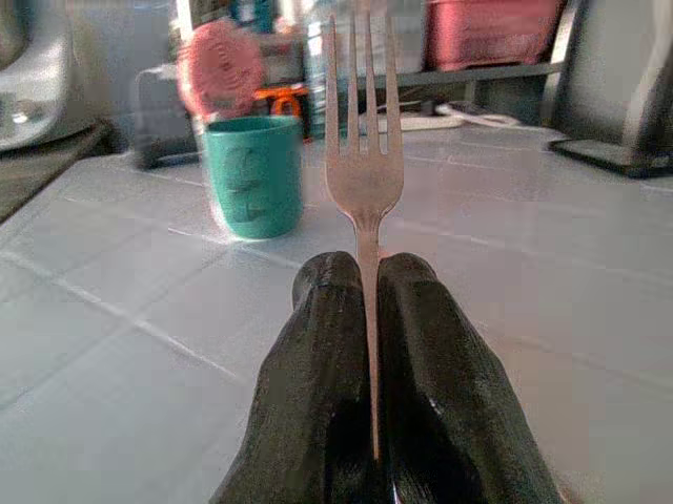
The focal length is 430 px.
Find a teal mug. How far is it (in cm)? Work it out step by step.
Position in the image: (253, 152)
Opposite edges: (210, 180), (300, 175)
Size in the image = sqrt((300 - 210)^2 + (180 - 175)^2) = 90 px
True size ≈ 6.9 cm
Distance = focal length * true size / size in the image = 430 * 6.9 / 90 = 33.0 cm
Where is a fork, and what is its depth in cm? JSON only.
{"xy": [365, 181], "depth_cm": 12.4}
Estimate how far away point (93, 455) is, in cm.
17.5
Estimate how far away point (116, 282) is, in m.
0.300
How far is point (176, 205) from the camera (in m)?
0.440
